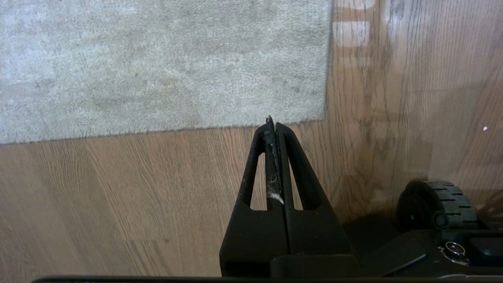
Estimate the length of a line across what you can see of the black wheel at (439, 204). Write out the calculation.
Actual span ~ 13.3 cm
Edge pixels: (397, 206), (471, 204)
Span in pixels = sqrt((471 - 397)**2 + (206 - 204)**2) = 74 px
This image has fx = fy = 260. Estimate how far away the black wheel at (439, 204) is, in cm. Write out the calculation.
Distance = focal length * actual span / span in pixels = 260 * 13.3 / 74 = 46.7 cm
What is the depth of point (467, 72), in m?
0.45
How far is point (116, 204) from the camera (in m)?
0.58
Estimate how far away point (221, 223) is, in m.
0.60
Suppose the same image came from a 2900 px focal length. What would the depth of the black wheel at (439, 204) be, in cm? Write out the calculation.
Distance = focal length * actual span / span in pixels = 2900 * 13.3 / 74 = 521.2 cm
